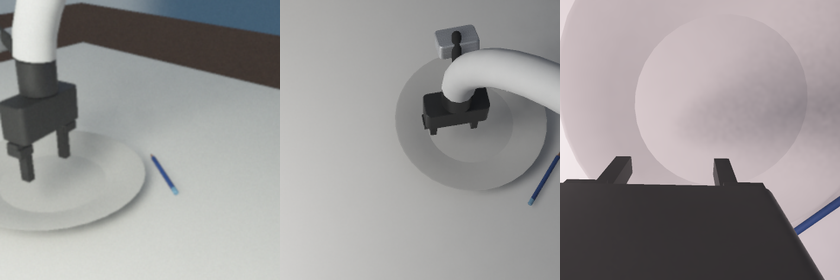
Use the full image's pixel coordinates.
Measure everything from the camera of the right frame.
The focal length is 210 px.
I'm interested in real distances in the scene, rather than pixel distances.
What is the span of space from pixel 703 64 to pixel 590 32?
0.274 feet

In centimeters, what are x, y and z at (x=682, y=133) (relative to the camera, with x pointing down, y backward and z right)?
(-0.6, -18.9, -1.6)

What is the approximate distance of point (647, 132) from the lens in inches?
7.36

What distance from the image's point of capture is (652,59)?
16.6 centimetres

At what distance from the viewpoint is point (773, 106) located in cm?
18.3

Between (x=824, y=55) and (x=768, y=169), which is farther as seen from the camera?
(x=768, y=169)

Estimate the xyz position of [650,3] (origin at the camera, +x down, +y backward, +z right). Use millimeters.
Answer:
(-95, -147, -35)

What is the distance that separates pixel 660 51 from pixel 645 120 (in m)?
0.058

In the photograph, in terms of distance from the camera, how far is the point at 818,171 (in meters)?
0.196

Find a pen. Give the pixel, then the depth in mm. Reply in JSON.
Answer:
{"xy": [823, 212], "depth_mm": 223}

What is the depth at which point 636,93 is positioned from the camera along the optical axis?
175mm

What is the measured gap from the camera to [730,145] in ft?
0.638

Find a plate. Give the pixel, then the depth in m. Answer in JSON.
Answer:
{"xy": [725, 89], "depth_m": 0.176}

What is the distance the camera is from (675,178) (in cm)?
20.4

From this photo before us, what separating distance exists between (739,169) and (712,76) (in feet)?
0.297

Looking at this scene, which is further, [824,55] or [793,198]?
[793,198]

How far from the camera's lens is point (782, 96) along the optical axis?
0.180 m

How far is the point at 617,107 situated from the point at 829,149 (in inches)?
7.37
